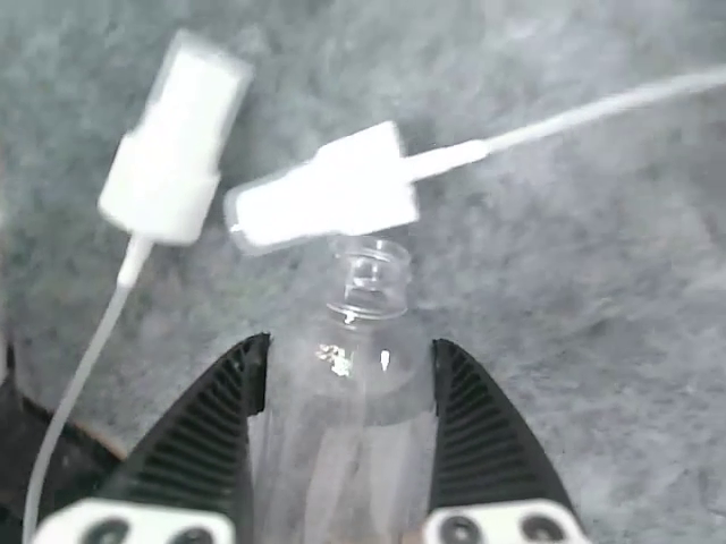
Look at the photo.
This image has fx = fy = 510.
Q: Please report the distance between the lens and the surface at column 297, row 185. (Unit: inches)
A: That's 4.8 inches.
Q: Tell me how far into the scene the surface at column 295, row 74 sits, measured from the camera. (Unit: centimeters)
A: About 12.0 centimeters from the camera.
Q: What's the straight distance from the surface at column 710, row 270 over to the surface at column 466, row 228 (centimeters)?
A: Just about 6.3 centimeters.
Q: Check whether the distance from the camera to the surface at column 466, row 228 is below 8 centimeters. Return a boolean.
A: false
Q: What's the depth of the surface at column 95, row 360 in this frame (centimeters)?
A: It's roughly 14.4 centimeters from the lens.
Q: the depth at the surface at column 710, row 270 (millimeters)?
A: Maybe 130 millimeters.
